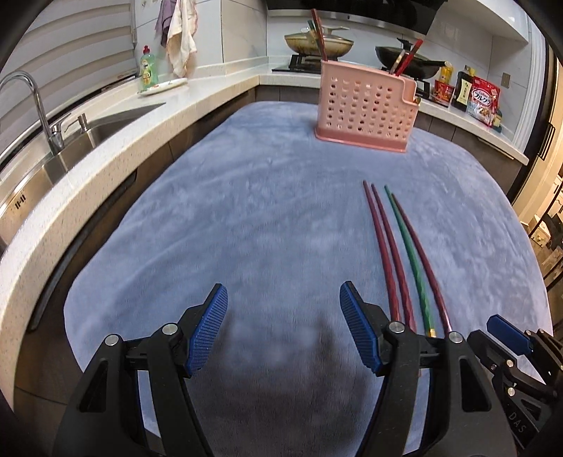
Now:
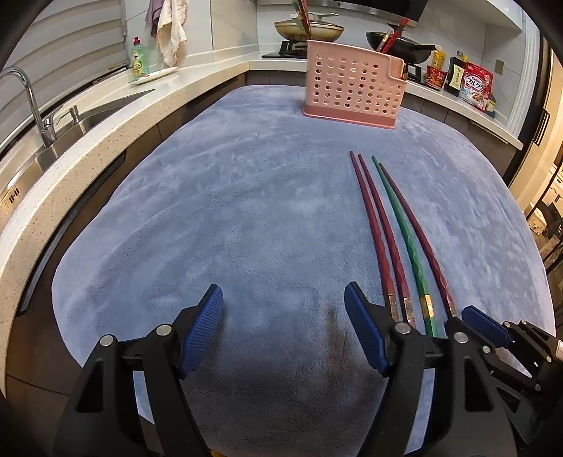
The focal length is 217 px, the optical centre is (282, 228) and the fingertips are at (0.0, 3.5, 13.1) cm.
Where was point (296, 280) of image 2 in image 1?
[312, 319]
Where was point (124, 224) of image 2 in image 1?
[138, 252]
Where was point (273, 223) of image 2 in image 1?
[289, 260]
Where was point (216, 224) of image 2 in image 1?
[233, 259]
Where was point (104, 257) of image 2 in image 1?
[119, 286]
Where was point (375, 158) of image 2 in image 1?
[387, 188]
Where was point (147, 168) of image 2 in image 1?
[159, 192]
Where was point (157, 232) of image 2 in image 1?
[173, 264]
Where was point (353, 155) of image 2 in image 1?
[366, 185]
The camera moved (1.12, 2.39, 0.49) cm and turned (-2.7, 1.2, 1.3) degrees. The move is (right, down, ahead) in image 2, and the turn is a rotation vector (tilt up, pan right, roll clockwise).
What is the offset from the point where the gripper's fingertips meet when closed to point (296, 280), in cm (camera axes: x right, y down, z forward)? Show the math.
Match in image 1: (312, 319)
Lens distortion: too large to triangulate
Depth ~ 15.6 cm
Right of the camera = (x - centre x) * depth / focal length = (296 - 282) * 15.6 / 217 = 1.0 cm
Down from the camera = (y - centre y) * depth / focal length = (280 - 228) * 15.6 / 217 = 3.7 cm
From the fingertips = (right, down, depth) - fingertips = (1.0, 3.7, 15.6) - (0.0, 3.5, 13.1) = (1.0, 0.2, 2.5) cm
Between the fingers? no
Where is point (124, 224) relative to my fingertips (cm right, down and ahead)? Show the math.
Match in image 1: (138, 252)
Lens distortion: too large to triangulate
Depth ~ 18.0 cm
Right of the camera ~ -16.2 cm
Down from the camera ~ -0.4 cm
From the fingertips = (right, down, depth) - fingertips = (-16.2, -0.4, 18.0) - (0.0, 3.5, 13.1) = (-16.2, -3.9, 4.9) cm
Between the fingers? no
